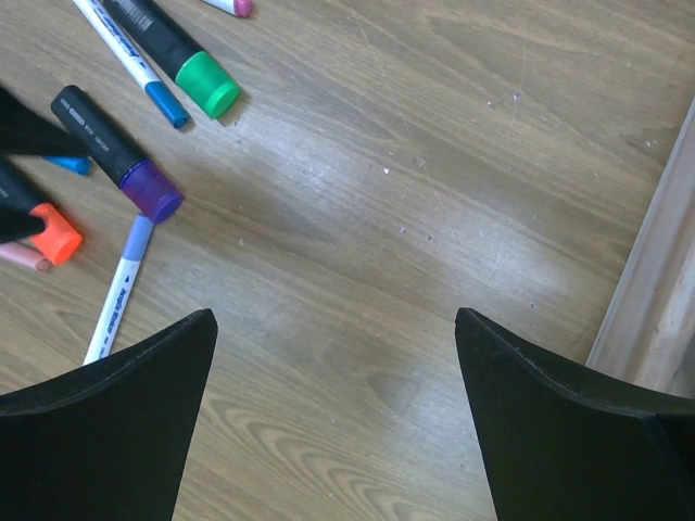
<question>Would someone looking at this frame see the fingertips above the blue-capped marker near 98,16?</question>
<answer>no</answer>
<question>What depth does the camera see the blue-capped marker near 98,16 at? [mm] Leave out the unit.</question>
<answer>268</answer>
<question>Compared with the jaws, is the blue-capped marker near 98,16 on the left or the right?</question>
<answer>left</answer>
